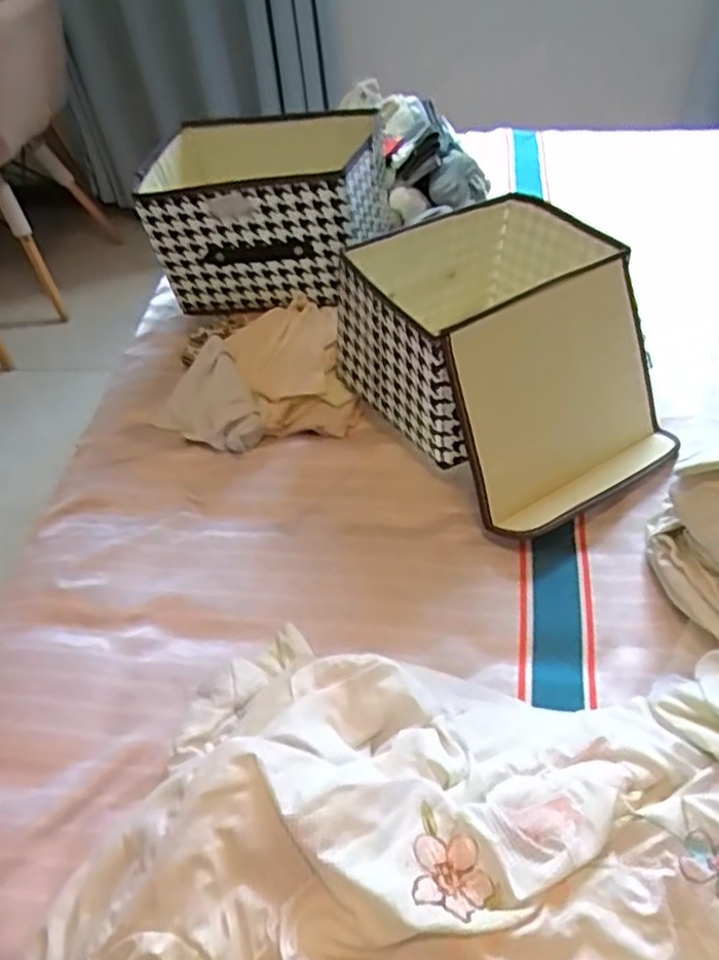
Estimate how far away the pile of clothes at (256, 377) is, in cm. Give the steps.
Endpoints: (155, 414), (358, 414)
Real span ≈ 24.3 cm
Span in the image = 358 − 155 = 203 px
Focal length ≈ 730 px
Distance = focal length × real span ÷ span in the image = 730 × 24.3 ÷ 203 = 87.4 cm
